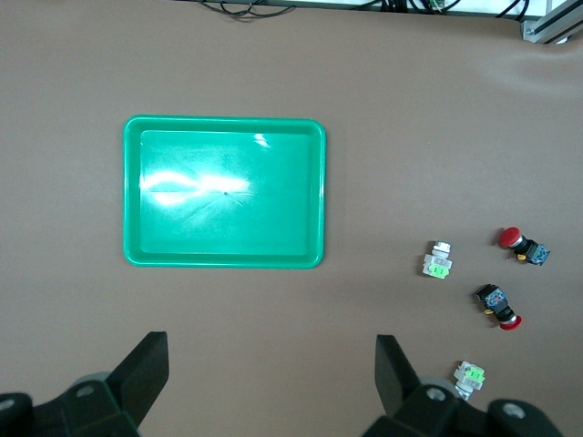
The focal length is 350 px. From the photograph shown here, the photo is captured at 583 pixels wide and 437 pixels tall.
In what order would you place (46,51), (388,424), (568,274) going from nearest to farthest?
(388,424) → (46,51) → (568,274)

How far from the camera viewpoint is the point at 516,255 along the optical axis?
2.114ft

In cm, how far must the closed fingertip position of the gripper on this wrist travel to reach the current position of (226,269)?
47.0

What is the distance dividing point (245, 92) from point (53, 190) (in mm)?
370

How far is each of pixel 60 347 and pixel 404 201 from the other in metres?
0.657

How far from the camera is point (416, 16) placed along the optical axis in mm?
616

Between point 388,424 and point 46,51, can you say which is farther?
point 46,51

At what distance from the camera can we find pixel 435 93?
625 mm

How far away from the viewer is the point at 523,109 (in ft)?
2.080

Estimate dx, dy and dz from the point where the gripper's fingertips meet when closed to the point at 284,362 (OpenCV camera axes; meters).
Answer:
(-0.007, 0.191, 0.470)

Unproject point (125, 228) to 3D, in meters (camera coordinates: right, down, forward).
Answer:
(-0.284, 0.011, 0.590)

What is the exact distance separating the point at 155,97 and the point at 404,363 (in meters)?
0.611

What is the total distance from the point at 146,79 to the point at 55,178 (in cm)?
23.1

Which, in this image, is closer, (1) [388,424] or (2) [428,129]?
(1) [388,424]

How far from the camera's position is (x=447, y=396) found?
0.341 feet

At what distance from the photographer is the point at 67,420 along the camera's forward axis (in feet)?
0.304

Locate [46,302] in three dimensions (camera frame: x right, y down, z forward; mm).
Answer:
(-431, 140, 607)

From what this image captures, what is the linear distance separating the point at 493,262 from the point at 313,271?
33.2 centimetres

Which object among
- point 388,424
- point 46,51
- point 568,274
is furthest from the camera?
point 568,274

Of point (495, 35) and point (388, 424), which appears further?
point (495, 35)

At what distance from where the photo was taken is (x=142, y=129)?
1.952ft

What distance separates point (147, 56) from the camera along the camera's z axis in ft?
1.959

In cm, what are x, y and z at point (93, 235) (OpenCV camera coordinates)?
(-34.8, 2.2, 60.7)

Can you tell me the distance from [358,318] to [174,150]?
0.439 metres

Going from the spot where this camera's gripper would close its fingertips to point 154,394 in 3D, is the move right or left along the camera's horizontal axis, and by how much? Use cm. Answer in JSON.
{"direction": "left", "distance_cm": 4.5}

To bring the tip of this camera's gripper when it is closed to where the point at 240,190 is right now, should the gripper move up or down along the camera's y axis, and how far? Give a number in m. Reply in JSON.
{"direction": "up", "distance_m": 0.117}

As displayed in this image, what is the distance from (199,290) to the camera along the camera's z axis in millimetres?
620
